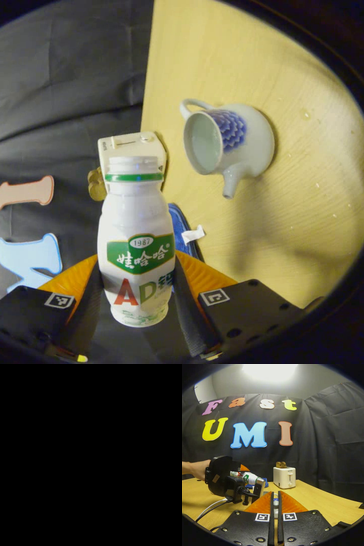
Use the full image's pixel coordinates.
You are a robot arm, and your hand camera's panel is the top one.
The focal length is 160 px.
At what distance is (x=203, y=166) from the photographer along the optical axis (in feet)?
0.544

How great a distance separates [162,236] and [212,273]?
5.3 centimetres

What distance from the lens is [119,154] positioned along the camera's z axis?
1.152 ft

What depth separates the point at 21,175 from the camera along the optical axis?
0.455 m

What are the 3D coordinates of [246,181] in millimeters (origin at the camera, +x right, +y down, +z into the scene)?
(87, -1, 205)

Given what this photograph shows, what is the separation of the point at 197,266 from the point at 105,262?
71 millimetres

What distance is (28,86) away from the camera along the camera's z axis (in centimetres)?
33.3

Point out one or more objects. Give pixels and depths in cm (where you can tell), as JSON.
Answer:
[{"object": "teapot", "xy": [229, 141], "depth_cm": 12.8}, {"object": "toaster", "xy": [133, 148], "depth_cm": 37.2}, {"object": "counter", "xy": [294, 212]}, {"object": "water bottle", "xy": [135, 243]}]

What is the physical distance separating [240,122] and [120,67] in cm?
67.6

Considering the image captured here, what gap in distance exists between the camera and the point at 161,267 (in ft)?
0.327

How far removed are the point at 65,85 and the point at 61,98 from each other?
0.069 metres

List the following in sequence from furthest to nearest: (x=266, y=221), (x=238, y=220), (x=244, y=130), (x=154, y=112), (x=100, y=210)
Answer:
(x=100, y=210), (x=154, y=112), (x=238, y=220), (x=266, y=221), (x=244, y=130)

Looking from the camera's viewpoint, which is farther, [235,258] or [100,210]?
[100,210]

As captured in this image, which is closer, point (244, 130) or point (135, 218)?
point (135, 218)

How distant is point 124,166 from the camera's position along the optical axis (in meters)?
0.094

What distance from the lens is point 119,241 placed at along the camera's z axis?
87mm

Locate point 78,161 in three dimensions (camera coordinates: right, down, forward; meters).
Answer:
(-0.442, -0.109, 0.591)

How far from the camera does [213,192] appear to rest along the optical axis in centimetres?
27.8
